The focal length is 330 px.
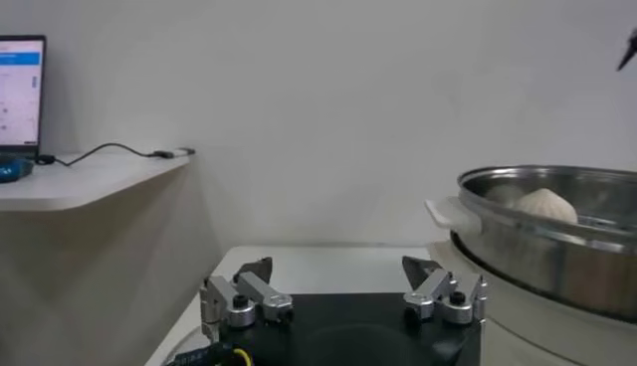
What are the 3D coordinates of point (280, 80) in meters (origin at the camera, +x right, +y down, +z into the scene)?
(-0.081, -0.228, 0.692)

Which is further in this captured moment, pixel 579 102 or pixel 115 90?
pixel 115 90

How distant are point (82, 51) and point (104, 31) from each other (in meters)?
0.071

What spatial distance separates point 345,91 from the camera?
0.685 metres

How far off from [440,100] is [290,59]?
322 millimetres

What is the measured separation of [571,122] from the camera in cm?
66.2

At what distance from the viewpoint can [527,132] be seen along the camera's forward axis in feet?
2.210

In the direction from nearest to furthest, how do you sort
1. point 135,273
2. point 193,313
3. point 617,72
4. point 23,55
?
point 193,313 < point 617,72 < point 23,55 < point 135,273

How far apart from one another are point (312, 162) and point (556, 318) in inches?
20.63

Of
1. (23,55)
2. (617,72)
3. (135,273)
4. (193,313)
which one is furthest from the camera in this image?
(135,273)

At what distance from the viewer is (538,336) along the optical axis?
0.309m

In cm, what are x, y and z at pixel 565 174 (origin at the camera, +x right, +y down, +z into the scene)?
(36.9, -2.1, 48.6)

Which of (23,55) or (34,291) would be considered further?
(34,291)

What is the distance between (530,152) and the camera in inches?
26.88

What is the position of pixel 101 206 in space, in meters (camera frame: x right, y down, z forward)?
(-0.539, 0.044, 0.807)

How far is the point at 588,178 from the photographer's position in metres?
0.473

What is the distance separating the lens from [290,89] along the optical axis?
0.695 meters

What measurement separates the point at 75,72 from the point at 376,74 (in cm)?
67.0

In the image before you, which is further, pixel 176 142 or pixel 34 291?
pixel 34 291

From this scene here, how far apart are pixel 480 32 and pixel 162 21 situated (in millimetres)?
647

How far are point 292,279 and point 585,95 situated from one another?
26.90 inches

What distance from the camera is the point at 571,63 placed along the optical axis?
2.082 ft

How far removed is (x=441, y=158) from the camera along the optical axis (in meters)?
0.701
